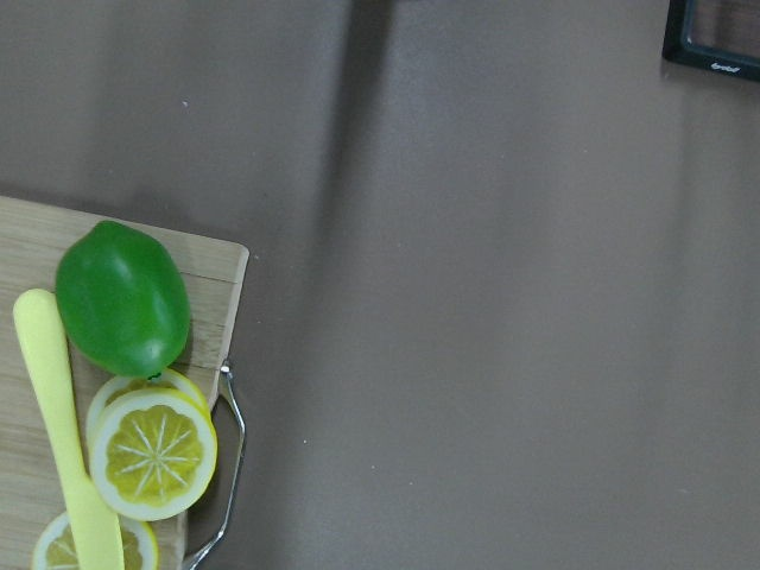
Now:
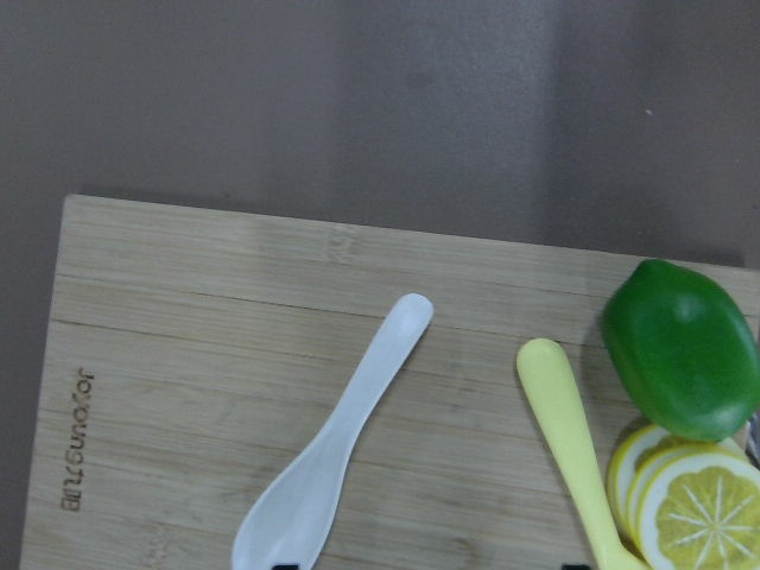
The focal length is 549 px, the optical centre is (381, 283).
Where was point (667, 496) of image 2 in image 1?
[118, 430]
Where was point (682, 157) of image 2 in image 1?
[208, 145]
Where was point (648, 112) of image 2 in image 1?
[184, 103]
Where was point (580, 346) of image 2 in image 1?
hidden
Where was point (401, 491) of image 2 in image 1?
out of view
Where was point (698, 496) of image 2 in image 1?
[145, 431]
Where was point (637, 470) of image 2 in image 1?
[104, 408]
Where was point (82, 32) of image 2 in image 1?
out of view
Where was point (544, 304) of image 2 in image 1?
[52, 259]
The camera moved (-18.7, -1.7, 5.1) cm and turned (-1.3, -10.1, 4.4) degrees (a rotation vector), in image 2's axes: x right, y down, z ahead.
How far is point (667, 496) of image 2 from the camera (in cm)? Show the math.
Match in image 1: (118, 430)
Lens distortion: small
Without the rotation = (118, 430) rotated by (1.3, 10.1, -4.4) degrees = (240, 423)
Disparity in x = 240 − 667 = -427 px
Pixels from centre = 240 − 381 = -141 px
Depth = (focal length × move right − pixels from centre × move ahead) / disparity = (549 × (-18.7) − (-141) × 5.1) / (-427) = (-10266.3 − (-719.1)) / (-427) = -9547.2 / (-427) = 22.4 cm
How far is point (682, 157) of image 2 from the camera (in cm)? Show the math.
Match in image 1: (208, 145)
Lens distortion: small
Without the rotation = (208, 145) rotated by (1.3, 10.1, -4.4) degrees = (299, 147)
Disparity in x = 299 − 682 = -383 px
Pixels from centre = 299 − 381 = -82 px
Depth = (focal length × move right − pixels from centre × move ahead) / disparity = (549 × (-18.7) − (-82) × 5.1) / (-383) = (-10266.3 − (-418.2)) / (-383) = -9848.1 / (-383) = 25.7 cm
